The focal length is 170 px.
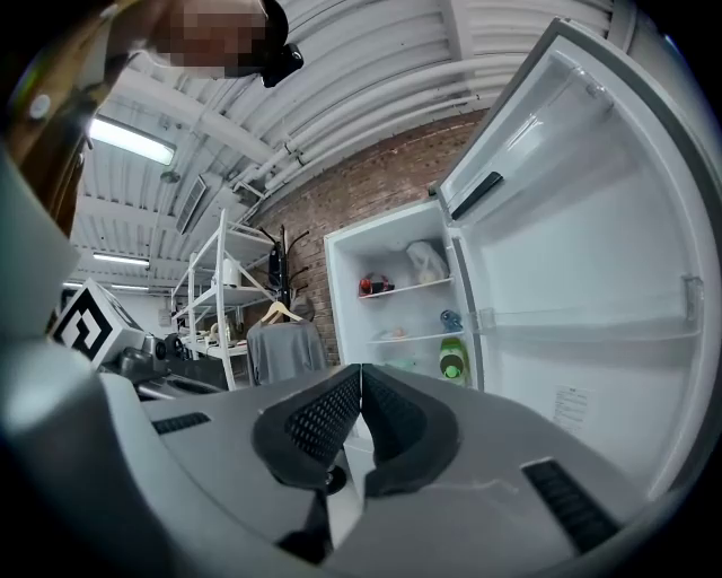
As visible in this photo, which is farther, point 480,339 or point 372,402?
point 480,339

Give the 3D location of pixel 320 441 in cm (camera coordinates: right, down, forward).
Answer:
(-2.0, 7.9, 6.7)

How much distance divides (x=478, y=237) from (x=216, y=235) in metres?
1.511

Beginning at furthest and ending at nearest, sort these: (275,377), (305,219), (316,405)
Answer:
(305,219) → (275,377) → (316,405)

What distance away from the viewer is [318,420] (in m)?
0.069

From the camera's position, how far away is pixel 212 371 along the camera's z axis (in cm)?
100.1

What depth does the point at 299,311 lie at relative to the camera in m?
0.875

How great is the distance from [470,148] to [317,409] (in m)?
0.469

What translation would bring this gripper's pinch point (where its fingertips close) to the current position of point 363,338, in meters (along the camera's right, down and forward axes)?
(0.020, 0.172, 0.614)

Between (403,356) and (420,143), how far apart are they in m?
1.504

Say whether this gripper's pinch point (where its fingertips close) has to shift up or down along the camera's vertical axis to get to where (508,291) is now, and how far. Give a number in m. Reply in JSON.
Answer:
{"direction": "up", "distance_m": 0.043}

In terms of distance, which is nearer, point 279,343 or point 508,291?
point 508,291

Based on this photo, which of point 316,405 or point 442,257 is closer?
point 316,405

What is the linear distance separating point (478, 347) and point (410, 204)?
0.464m

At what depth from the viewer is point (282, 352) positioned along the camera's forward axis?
2.664 feet

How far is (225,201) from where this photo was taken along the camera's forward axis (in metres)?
1.511

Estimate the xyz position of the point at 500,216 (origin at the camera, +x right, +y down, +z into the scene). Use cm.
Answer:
(24.6, -12.4, 24.0)

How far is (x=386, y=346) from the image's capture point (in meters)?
0.927

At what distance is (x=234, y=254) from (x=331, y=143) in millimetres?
1305

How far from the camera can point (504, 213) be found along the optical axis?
0.230 metres

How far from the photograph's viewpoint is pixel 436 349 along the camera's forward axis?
2.711 feet

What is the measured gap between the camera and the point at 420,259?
28.72 inches

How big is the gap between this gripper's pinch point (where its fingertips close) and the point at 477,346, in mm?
390

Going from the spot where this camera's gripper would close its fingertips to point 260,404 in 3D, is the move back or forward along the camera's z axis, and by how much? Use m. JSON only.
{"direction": "back", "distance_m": 0.051}

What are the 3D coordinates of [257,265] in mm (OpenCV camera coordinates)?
(-1154, -228, 1735)

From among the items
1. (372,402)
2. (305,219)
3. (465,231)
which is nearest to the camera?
(372,402)

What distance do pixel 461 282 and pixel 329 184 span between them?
1.451 m
